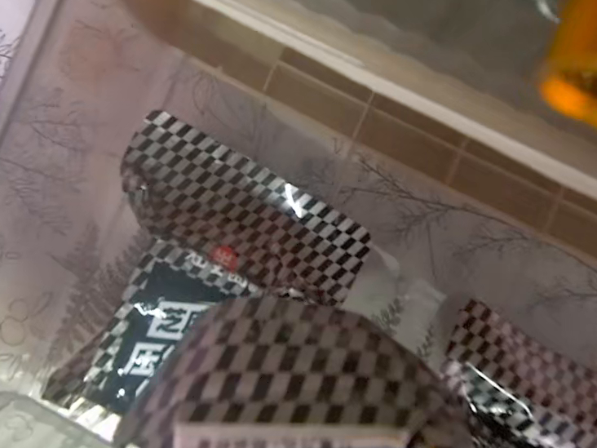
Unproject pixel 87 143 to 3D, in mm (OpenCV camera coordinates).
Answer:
(-69, -25, 175)

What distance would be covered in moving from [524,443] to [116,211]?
131 mm

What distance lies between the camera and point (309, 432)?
7.7cm

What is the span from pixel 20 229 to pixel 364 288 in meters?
0.110

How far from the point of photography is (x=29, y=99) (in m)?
0.174

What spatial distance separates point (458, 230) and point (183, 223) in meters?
0.083

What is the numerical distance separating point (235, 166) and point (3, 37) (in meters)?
0.088

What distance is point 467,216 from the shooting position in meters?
0.171

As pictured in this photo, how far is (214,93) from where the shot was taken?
0.174 meters

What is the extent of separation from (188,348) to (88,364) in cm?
8.8

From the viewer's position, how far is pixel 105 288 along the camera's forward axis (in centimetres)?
17.5

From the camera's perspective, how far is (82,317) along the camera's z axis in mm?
174

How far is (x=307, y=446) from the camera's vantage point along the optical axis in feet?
0.247

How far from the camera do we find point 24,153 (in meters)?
0.175

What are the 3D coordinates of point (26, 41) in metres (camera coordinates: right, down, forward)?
(-0.089, -0.056, 0.172)

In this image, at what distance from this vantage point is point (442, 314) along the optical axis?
171mm

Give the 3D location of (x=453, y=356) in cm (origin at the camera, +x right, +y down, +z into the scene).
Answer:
(4.2, 3.2, 15.5)
